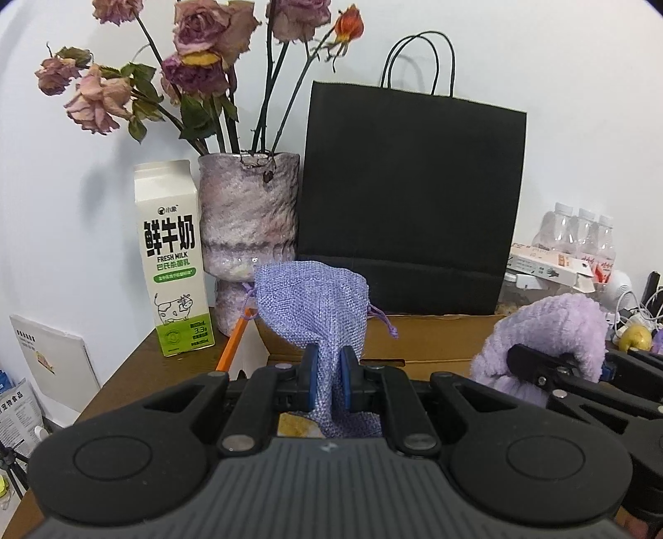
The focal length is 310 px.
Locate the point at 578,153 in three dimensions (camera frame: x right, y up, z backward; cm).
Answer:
(43.0, 21.4, -37.6)

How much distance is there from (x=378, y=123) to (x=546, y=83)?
13.45 inches

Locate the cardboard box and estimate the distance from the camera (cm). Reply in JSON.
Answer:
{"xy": [435, 338], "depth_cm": 36.0}

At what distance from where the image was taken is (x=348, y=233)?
0.344 metres

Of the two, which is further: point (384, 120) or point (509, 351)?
point (384, 120)

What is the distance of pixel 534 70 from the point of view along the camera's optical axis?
0.334 m

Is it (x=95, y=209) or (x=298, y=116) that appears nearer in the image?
(x=298, y=116)

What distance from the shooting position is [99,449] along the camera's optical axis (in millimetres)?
44

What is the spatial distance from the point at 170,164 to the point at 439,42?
409mm

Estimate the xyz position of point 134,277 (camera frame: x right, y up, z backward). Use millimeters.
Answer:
(-371, -3, -501)

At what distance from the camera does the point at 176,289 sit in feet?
1.077

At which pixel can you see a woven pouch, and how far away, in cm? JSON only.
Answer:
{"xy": [315, 303], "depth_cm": 17.9}

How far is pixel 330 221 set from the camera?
1.119 ft

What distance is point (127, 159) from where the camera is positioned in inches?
16.61

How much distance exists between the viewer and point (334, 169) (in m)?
0.322

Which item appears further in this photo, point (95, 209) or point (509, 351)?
point (95, 209)

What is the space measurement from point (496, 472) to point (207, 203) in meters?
0.350

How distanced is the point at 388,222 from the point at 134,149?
433 mm

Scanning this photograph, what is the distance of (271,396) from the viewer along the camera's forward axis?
7.9 cm
